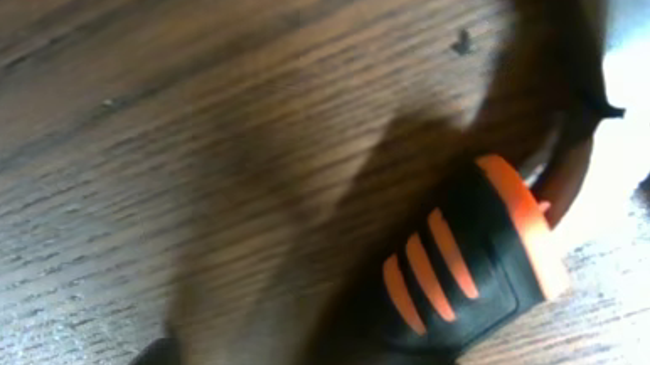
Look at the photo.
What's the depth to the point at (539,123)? 78 mm
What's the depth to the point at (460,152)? 80 mm
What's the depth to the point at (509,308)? 75 mm
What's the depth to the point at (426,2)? 69 mm
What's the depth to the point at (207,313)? 93 mm
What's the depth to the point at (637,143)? 66 mm
